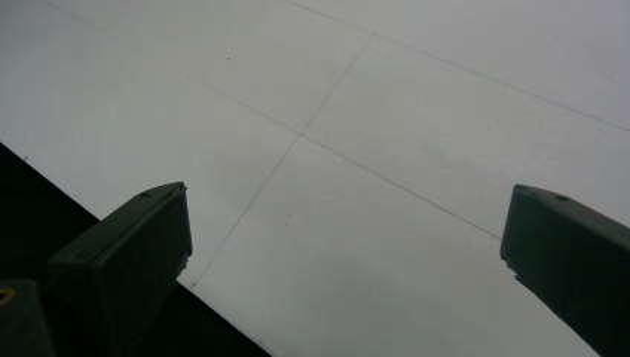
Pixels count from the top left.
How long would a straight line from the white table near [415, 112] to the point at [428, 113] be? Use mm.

8

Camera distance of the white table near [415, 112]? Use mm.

200

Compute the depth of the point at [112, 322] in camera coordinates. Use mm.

60

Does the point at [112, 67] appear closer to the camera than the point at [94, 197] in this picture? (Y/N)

N

